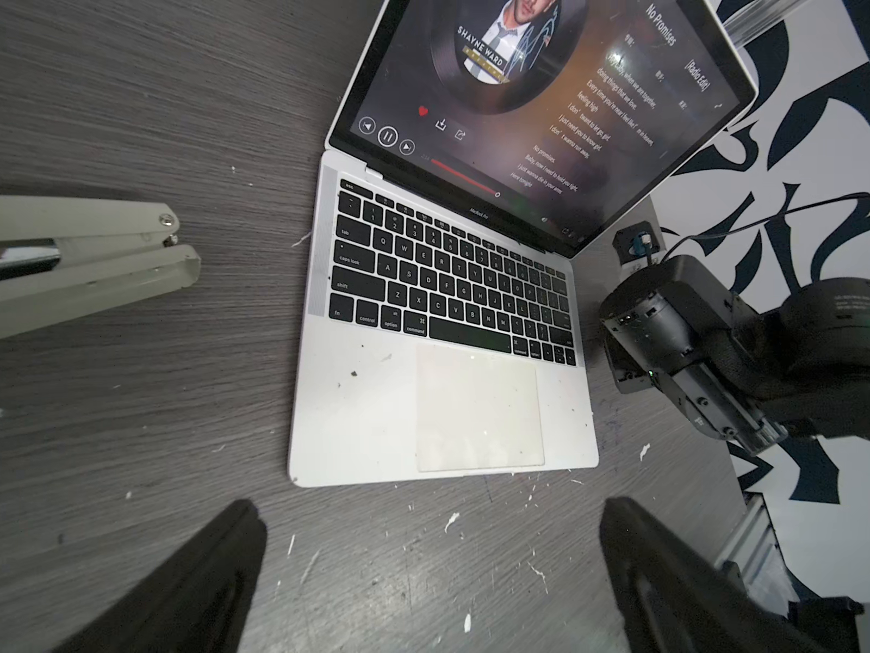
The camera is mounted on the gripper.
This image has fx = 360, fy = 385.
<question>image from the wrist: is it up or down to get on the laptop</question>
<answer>Up.</answer>
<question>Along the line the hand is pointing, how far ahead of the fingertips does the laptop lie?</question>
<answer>24.2cm.</answer>
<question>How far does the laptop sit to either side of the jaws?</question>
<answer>Right by 7.0cm.</answer>
